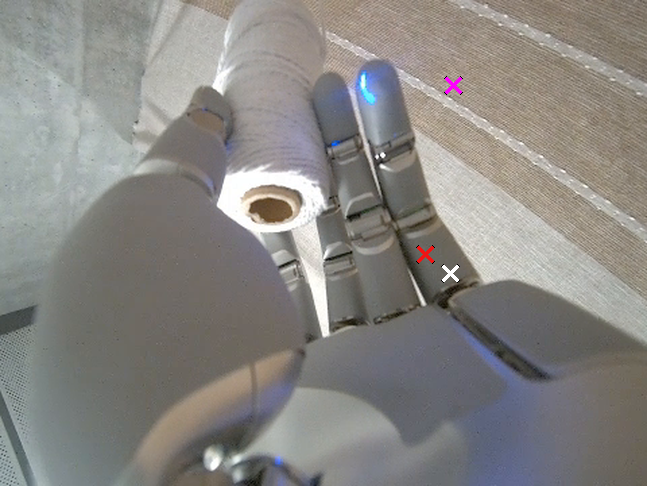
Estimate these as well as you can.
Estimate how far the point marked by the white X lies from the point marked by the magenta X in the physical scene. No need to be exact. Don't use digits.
Forty-eight centimetres
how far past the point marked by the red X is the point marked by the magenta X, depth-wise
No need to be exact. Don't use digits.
Thirty-nine centimetres
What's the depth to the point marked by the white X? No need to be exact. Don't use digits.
Ten centimetres
